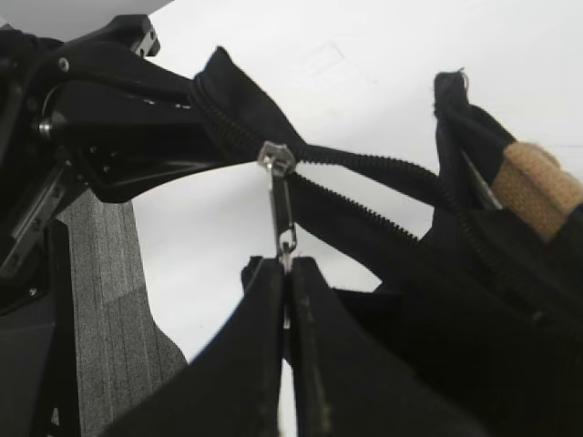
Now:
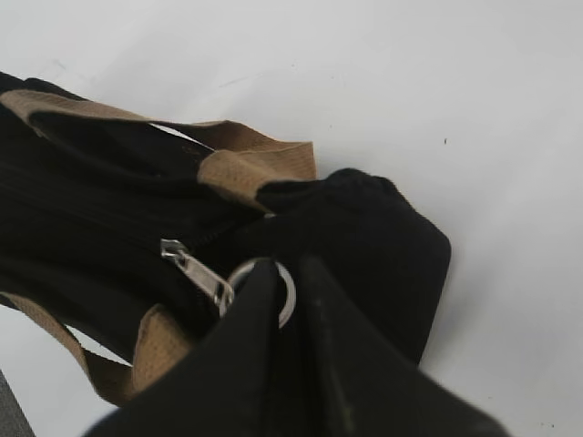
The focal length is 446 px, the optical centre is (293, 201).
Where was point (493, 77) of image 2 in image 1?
out of view
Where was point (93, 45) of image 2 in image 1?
[388, 42]
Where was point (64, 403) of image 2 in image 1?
out of view
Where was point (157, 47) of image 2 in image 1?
[474, 70]
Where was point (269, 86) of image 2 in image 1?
out of view
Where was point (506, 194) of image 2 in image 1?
out of view
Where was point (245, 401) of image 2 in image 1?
on the gripper
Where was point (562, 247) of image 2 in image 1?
out of view
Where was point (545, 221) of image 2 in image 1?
out of view
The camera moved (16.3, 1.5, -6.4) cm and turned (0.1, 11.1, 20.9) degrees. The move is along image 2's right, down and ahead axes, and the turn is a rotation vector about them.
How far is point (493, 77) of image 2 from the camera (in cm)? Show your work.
In image 1: out of view, so can't triangulate
Depth ≈ 32.5 cm
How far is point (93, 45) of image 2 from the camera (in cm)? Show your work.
In image 1: (388, 42)
Lens distortion: small
Corrected for the turn = (388, 42) rotated by (-0.1, -11.1, -20.9) degrees = (240, 37)
Disparity in x = 240 − 93 = 147 px
Pixels from centre = 240 − 293 = -53 px
Depth = (focal length × move right − pixels from centre × move ahead) ÷ disparity = (446 × 16.3 − (-53) × (-6.4)) ÷ 147 = (7269.8 − 339.2) ÷ 147 = 6930.6 ÷ 147 = 47.1 cm
